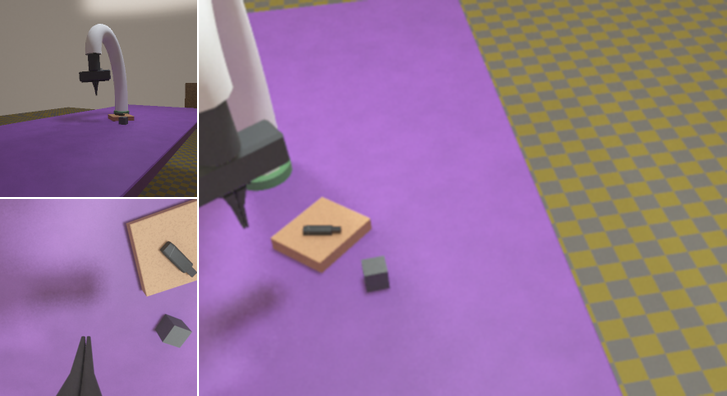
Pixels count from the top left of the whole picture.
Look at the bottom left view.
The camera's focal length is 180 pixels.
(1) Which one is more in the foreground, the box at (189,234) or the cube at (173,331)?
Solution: box
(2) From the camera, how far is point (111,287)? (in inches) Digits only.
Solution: 9.3
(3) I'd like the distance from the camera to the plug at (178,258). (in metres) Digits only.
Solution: 0.194
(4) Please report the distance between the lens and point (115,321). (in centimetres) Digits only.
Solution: 26.1
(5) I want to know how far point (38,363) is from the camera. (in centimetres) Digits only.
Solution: 28.6
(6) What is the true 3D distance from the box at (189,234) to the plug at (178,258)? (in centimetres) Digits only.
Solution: 2.9
